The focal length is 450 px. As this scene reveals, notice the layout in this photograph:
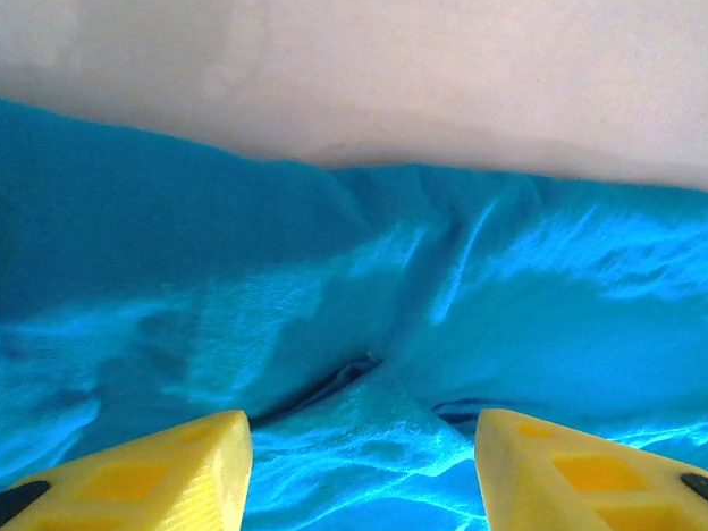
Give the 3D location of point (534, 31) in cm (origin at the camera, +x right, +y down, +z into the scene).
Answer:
(5.2, -6.7, 12.6)

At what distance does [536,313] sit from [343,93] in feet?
0.369

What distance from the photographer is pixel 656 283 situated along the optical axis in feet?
0.648

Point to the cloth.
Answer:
(367, 279)

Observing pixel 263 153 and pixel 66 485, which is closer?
pixel 66 485

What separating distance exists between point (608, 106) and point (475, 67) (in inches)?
2.20

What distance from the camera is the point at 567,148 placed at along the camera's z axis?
150mm

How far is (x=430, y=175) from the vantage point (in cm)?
12.3

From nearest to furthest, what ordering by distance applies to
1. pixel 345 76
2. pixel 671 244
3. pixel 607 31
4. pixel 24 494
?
1. pixel 24 494
2. pixel 345 76
3. pixel 607 31
4. pixel 671 244

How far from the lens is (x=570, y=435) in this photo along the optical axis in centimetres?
7.6

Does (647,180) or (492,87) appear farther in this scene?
(647,180)

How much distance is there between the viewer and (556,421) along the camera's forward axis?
0.708 ft

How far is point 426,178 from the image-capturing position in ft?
0.400

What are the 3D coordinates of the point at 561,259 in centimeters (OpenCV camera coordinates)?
(7.3, -0.2, 15.5)

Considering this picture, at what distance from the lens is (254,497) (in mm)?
142

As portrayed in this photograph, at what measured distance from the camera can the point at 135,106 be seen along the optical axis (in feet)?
0.329

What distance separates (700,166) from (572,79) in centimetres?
8.6

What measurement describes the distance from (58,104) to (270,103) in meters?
0.046
